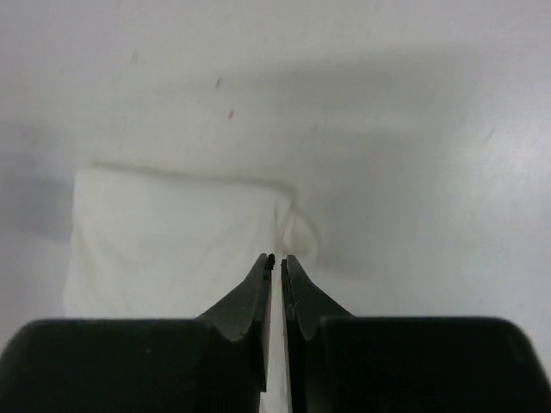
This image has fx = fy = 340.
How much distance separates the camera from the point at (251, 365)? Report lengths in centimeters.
Roughly 6.7 centimeters.
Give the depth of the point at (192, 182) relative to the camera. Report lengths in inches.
Roughly 11.6 inches.
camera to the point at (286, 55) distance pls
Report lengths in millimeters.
Roughly 239 millimeters.
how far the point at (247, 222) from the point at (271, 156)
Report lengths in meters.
Roughly 0.059 meters.
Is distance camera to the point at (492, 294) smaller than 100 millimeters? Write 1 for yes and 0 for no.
0
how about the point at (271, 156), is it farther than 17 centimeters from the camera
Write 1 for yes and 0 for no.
1
